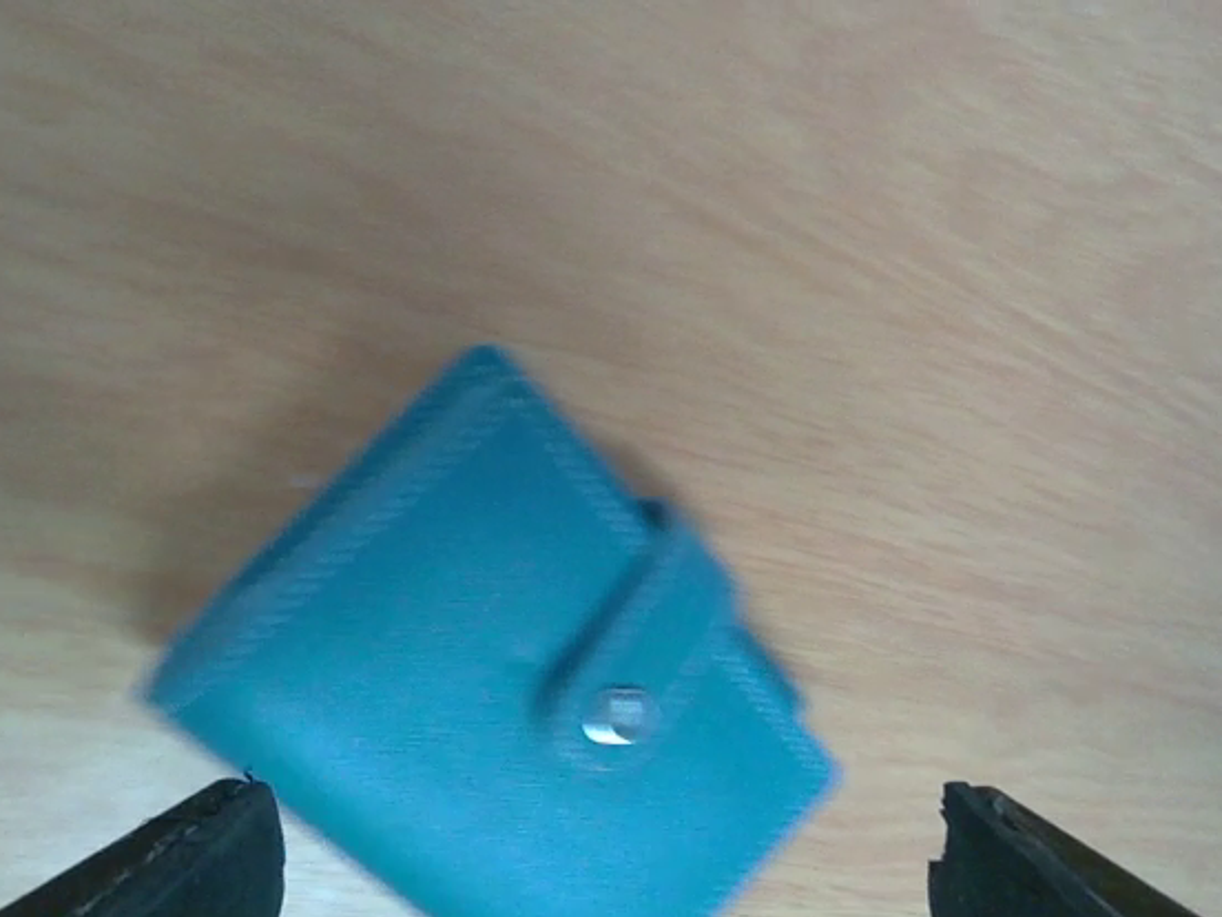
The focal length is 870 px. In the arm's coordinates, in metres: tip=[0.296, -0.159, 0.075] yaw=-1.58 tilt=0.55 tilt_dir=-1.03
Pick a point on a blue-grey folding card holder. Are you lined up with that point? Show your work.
Blue-grey folding card holder: pixel (485, 665)
Where the gripper would land: (478, 702)
Gap right in the picture ≈ 0.001 m
Gap up in the picture ≈ 0.006 m
Picture right, in the arm's axes = (cos(yaw), sin(yaw)) = (cos(-1.58), sin(-1.58)) = (-0.009, -1.000)
Picture up, in the arm's axes = (-sin(yaw), cos(yaw)) = (1.000, -0.009)
Move = gap right × picture right + gap up × picture up = 0.001 × (-0.009, -1.000) + 0.006 × (1.000, -0.009) = (0.006, -0.001) m
New position = tip + move = (0.296, -0.159) + (0.006, -0.001) = (0.302, -0.160) m
Distance to move = √(0.006² + (-0.001)²) = 0.006 m
Lined up (within 0.02 m)? 0.006 < 0.02, so yes
